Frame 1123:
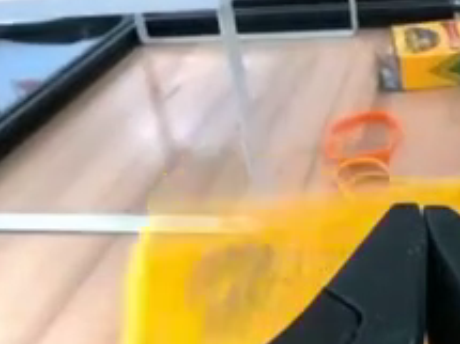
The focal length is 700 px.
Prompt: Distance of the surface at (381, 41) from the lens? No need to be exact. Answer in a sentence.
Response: Seen from the camera, the surface at (381, 41) lies at a depth of 590mm.

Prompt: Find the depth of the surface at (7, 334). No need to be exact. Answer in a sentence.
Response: From the lens, the surface at (7, 334) is about 347mm away.

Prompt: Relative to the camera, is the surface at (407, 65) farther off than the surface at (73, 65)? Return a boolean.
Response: False

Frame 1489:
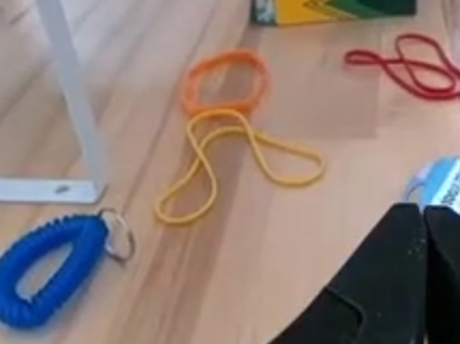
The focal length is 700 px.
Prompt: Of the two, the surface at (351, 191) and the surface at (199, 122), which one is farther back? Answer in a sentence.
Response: As for the surface at (351, 191) and the surface at (199, 122), the farther away is the surface at (199, 122).

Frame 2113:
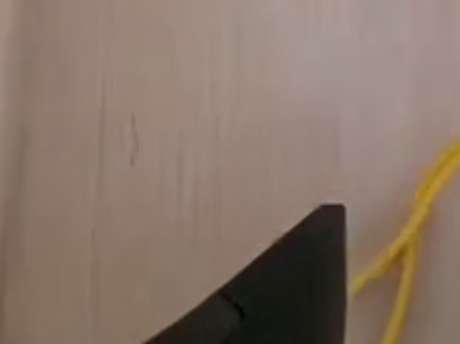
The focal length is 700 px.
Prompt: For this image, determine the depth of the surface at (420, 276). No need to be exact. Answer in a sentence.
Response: The estimated depth of the surface at (420, 276) from the camera is 125mm.

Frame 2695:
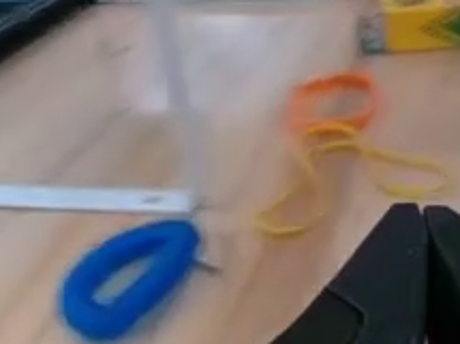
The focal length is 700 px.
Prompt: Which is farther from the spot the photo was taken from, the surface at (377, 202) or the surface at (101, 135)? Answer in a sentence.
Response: Given the surface at (377, 202) and the surface at (101, 135), the farther one from the lens is the surface at (101, 135).

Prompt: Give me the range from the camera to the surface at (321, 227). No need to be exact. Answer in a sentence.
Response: Measured from the camera, the surface at (321, 227) is 270mm away.

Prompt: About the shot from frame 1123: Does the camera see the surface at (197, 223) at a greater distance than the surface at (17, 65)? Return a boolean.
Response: False

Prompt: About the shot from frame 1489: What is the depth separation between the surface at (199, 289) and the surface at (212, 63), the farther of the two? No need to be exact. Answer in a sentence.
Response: The distance from the camera to the surface at (212, 63) exceeds that to the surface at (199, 289) by 134mm.

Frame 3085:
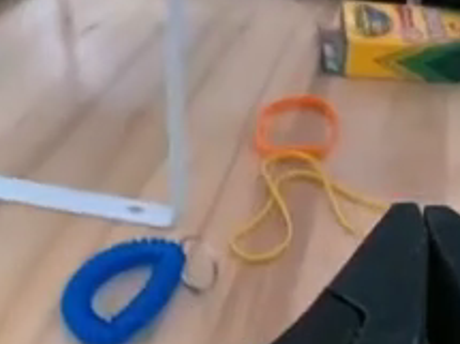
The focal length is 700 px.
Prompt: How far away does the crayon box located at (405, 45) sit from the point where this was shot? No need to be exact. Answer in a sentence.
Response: The camera's distance to the crayon box located at (405, 45) comes out to 446mm.

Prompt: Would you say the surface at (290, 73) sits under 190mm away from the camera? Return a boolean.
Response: False

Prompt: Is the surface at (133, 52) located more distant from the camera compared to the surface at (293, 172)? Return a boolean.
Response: True

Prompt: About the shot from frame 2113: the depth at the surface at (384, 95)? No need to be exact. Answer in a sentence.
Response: The surface at (384, 95) lies at roughly 126mm from the camera.

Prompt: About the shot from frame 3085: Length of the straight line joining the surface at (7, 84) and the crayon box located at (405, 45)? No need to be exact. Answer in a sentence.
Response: The direct distance between the surface at (7, 84) and the crayon box located at (405, 45) works out to 249mm.

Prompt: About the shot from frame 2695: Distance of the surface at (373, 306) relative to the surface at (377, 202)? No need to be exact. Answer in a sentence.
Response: The Euclidean distance from the surface at (377, 202) to the surface at (373, 306) measures 211mm.

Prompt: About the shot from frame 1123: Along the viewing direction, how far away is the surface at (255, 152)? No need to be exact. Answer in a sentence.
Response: Judging by eye, the surface at (255, 152) is 358mm from the camera.

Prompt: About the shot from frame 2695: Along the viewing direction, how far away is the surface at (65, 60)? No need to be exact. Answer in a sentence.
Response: The estimated depth of the surface at (65, 60) from the camera is 490mm.

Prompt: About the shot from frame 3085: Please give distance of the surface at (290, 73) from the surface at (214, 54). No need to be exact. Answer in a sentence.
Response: A string stretched from the surface at (290, 73) to the surface at (214, 54) would measure 55mm.

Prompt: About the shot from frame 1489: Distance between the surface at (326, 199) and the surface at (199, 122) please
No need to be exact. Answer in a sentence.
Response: The surface at (326, 199) and the surface at (199, 122) are 95mm apart.

